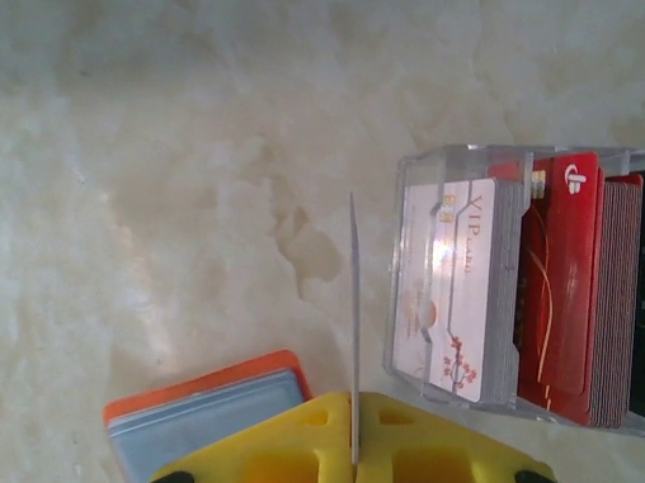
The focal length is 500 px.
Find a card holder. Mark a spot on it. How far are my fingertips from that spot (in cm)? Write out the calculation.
Where the fingertips would meet: pixel (350, 419), depth ≈ 9.3 cm
Card holder: pixel (201, 410), depth ≈ 22.6 cm
Ahead = object depth - fingertip depth = 22.6 - 9.3 = 13.3 cm
Right of the fingertips ≈ -6.7 cm
Down from the fingertips ≈ 4.6 cm
Distance = √(ahead² + right² + down²) = √(13.3² + (-6.7)² + 4.6²) = 15.6 cm
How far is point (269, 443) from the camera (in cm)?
7.1
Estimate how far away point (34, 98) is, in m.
0.270
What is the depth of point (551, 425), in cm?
23.4
